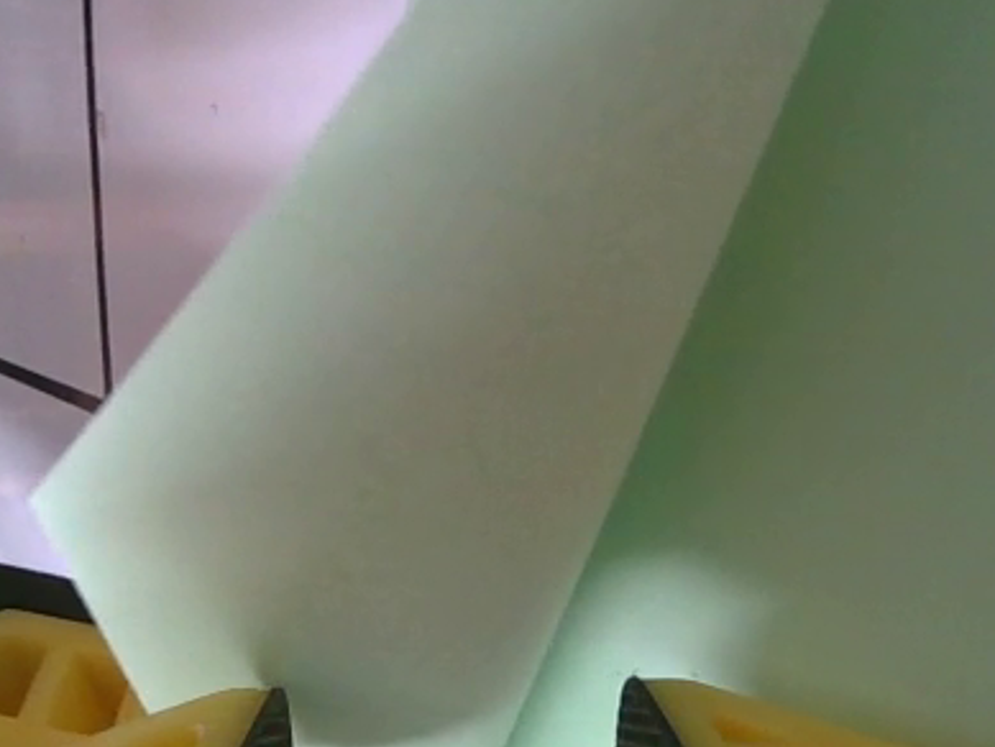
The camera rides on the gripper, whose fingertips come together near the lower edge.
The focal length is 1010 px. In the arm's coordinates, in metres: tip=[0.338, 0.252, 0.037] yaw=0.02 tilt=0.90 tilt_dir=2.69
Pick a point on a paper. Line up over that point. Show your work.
Paper: pixel (341, 492)
Spot straight below the gripper: (631, 661)
Gap right in the image: about -0.024 m
Gap up in the image: about 0.018 m
Image right, in the arm's axes = (cos(yaw), sin(yaw)) = (cos(0.02), sin(0.02)) = (1.000, 0.020)
Image up, in the arm's axes = (-sin(yaw), cos(yaw)) = (-0.020, 1.000)
Move = gap right * image right + gap up * image up = -0.024 * (1.000, 0.020) + 0.018 * (-0.020, 1.000) = (-0.024, 0.018) m
Goal = tip + move = (0.338, 0.252) + (-0.024, 0.018) = (0.314, 0.270) m
Length of the move = sqrt((-0.024)^2 + 0.018^2) = 0.030 m
Lined up before moving (within 0.02 m)? 0.030 >= 0.02, so no
